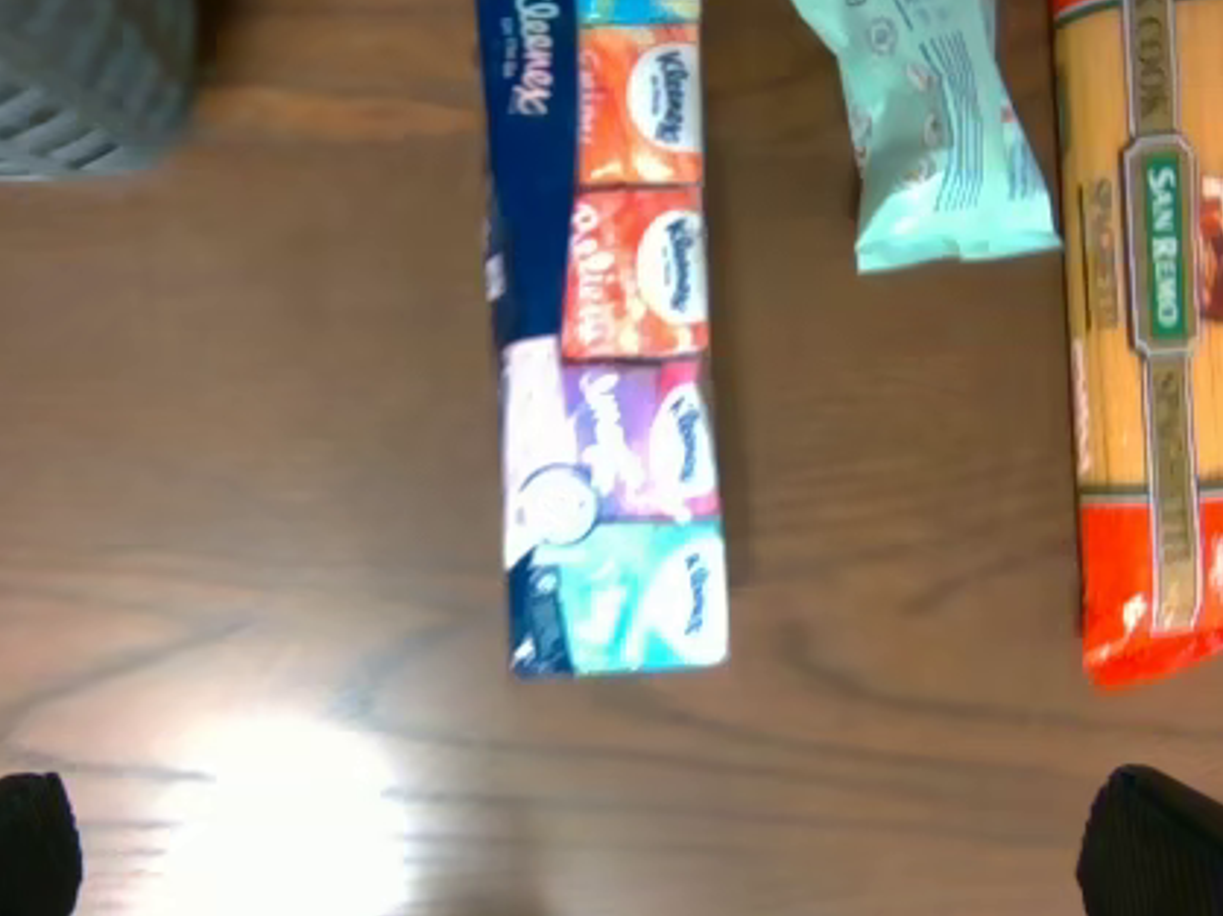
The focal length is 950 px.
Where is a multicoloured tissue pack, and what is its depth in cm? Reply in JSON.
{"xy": [612, 551], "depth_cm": 30.9}
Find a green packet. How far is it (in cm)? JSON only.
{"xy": [958, 203], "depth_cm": 33.0}
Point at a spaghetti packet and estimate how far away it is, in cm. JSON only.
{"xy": [1180, 130], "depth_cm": 33.8}
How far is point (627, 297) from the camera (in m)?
0.304
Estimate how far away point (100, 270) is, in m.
0.352
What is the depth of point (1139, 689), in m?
0.383
